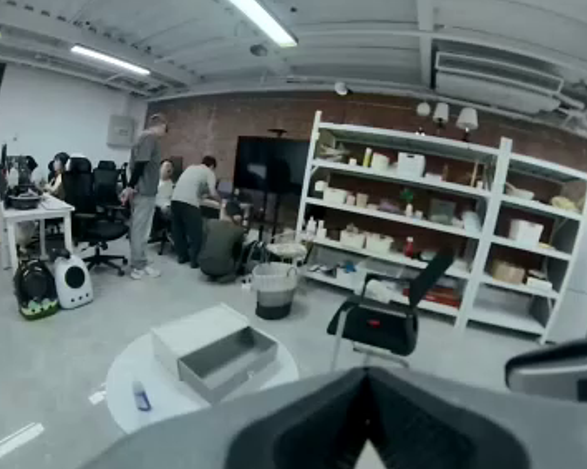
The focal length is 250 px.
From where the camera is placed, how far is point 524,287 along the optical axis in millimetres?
1703

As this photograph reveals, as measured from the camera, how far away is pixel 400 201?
2.759m

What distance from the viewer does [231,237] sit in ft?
8.878

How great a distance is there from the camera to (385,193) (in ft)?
9.335

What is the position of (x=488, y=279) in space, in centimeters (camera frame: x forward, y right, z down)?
(188.5, 182.4, 43.2)

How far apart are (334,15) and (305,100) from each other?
137.8cm

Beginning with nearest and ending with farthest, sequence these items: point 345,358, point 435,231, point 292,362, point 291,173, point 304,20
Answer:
point 292,362 → point 345,358 → point 304,20 → point 435,231 → point 291,173

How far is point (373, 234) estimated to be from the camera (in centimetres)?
262.2

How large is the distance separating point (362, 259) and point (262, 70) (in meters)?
3.179

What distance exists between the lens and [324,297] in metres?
2.644

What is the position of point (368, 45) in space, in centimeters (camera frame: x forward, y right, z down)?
(232.6, 71.9, -212.3)

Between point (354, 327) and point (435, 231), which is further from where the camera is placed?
point (435, 231)

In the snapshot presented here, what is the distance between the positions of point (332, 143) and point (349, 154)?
416 millimetres

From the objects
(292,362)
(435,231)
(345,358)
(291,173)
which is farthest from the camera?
(291,173)

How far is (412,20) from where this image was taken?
169.1 cm

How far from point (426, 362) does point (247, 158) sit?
10.102 ft

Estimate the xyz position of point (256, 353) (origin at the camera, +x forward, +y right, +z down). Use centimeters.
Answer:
(74.6, -12.7, 36.5)

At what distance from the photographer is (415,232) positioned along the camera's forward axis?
271.4 centimetres

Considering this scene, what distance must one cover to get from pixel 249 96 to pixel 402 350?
402.7cm

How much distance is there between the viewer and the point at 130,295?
2.172m

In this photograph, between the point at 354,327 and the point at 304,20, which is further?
the point at 304,20

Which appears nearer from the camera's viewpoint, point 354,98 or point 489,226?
point 489,226

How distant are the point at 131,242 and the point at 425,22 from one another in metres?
3.451
